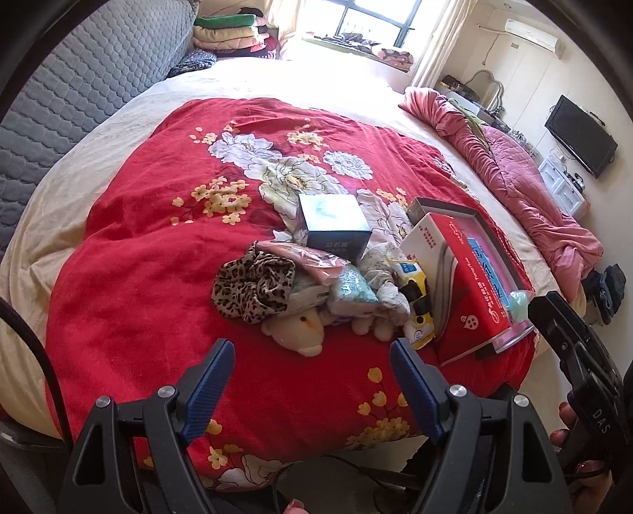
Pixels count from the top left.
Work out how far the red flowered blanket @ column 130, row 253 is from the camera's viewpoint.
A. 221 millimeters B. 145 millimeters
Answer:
A
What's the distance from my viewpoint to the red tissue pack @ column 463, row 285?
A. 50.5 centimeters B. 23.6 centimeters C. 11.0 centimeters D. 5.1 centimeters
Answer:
B
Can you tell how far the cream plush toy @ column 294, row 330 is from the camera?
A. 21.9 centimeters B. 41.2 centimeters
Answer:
A
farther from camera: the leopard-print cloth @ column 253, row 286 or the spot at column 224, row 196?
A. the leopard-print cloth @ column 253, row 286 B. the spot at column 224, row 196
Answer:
B
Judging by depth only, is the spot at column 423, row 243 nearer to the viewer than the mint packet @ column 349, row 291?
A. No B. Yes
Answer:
A
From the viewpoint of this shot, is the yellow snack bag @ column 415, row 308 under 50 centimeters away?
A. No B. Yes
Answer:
B
